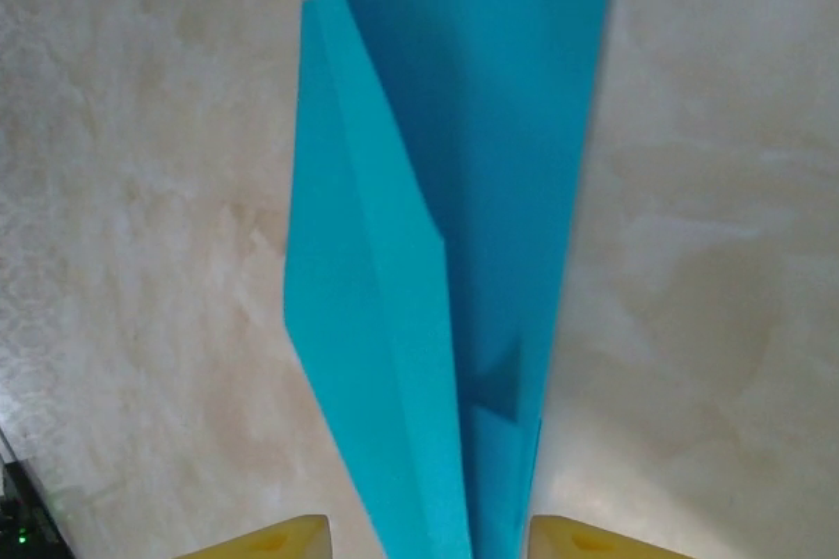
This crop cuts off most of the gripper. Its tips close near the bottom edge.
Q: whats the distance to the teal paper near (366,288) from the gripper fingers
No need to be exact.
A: 3 in
